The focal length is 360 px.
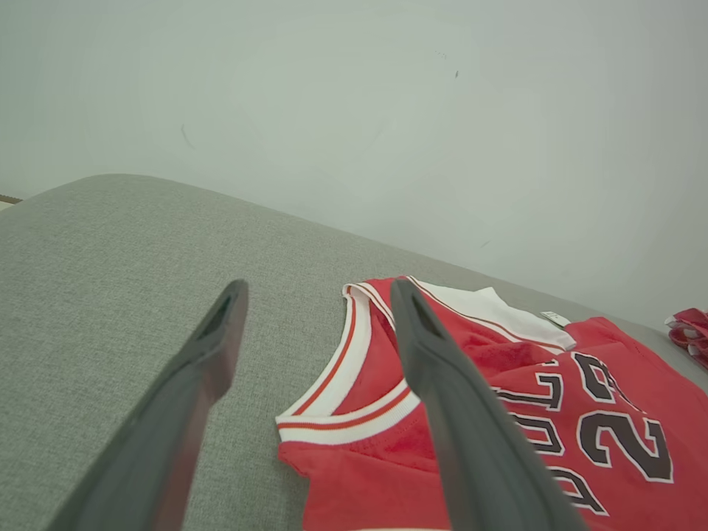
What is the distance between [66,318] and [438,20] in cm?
57.0

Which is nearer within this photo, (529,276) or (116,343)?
(116,343)

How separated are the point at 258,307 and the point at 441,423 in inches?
8.14

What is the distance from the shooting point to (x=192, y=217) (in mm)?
345

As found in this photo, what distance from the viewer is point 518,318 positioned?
0.35 meters

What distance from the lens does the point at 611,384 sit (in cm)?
27.9

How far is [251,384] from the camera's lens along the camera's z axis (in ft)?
0.67

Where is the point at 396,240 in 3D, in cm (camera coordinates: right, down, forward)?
(7.3, -4.6, 65.0)

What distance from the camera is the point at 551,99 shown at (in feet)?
1.85

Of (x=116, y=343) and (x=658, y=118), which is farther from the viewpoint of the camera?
(x=658, y=118)

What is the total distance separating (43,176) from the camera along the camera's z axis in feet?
1.82

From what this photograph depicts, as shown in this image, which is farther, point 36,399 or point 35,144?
point 35,144

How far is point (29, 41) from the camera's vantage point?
0.47 metres

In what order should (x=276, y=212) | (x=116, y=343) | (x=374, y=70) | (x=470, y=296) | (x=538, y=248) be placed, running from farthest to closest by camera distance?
(x=538, y=248) → (x=374, y=70) → (x=276, y=212) → (x=470, y=296) → (x=116, y=343)

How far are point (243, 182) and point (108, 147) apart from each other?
0.23 meters

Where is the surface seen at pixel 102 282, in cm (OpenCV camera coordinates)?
(-17.4, 1.2, 23.1)

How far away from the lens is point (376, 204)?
0.62 metres

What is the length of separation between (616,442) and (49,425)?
33.7 cm

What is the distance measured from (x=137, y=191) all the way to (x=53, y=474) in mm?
310

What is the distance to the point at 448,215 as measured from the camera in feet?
2.09

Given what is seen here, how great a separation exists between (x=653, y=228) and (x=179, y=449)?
83.0cm

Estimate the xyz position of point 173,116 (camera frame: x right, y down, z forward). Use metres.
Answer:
(-0.284, -0.236, 0.530)

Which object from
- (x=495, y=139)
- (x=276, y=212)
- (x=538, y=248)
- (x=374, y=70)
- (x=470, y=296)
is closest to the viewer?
(x=470, y=296)
